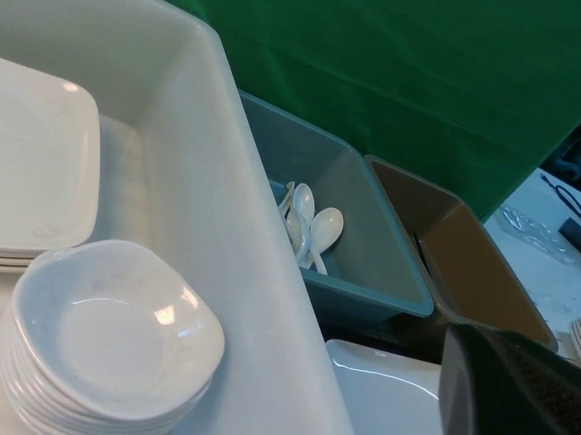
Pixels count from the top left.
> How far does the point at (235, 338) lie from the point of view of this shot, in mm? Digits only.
382
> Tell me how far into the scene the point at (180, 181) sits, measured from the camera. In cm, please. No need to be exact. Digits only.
51
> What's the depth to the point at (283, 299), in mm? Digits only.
359
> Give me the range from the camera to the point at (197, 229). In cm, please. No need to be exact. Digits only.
46
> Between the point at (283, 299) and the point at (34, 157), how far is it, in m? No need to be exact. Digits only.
0.26
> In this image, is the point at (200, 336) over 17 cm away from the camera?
Yes
